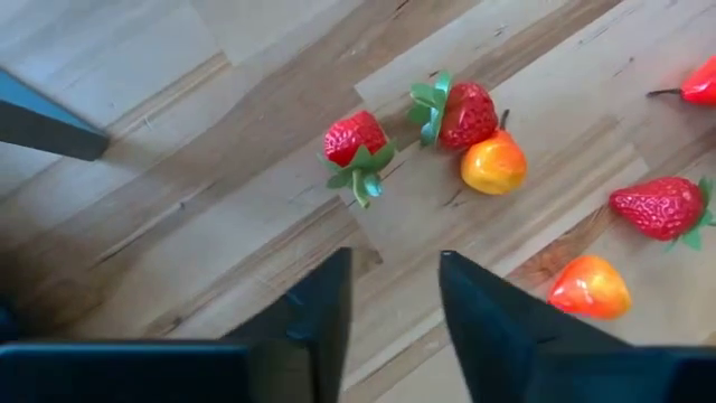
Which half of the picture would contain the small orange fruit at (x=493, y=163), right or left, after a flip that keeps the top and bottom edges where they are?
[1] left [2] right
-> 1
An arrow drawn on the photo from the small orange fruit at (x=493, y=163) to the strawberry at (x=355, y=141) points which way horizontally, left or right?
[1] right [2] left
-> 2
